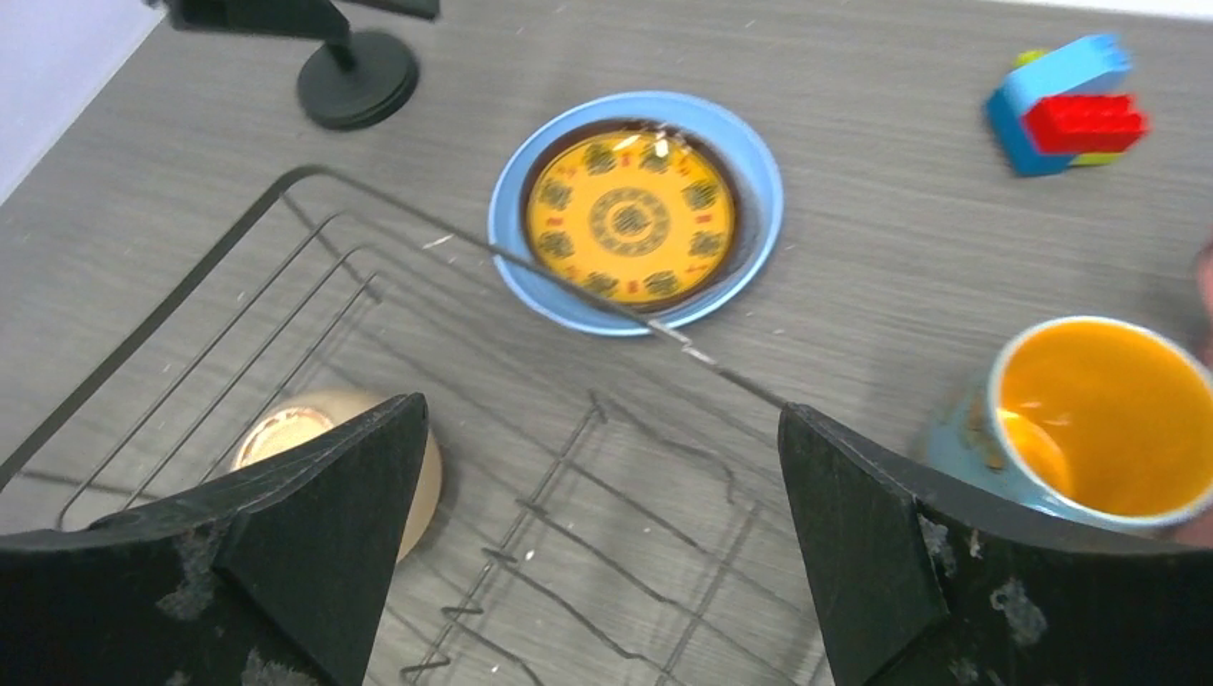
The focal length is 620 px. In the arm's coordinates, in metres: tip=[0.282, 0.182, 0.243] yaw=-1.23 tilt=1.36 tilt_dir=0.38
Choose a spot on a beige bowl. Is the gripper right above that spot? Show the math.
Beige bowl: pixel (313, 410)
Spot straight below the gripper: (670, 556)
Error right in the picture ~ -0.178 m
Error up in the picture ~ 0.062 m
Picture right, in the arm's axes = (cos(yaw), sin(yaw)) = (cos(-1.23), sin(-1.23)) = (0.334, -0.942)
Picture up, in the arm's axes = (-sin(yaw), cos(yaw)) = (0.942, 0.334)
Move = error right * picture right + error up * picture up = -0.178 * (0.334, -0.942) + 0.062 * (0.942, 0.334) = (-0.001, 0.188) m
New position = tip + move = (0.282, 0.182) + (-0.001, 0.188) = (0.281, 0.370) m
Length of the move = sqrt((-0.001)**2 + 0.188**2) = 0.188 m
Lined up (within 0.02 m)? 0.188 >= 0.02, so no
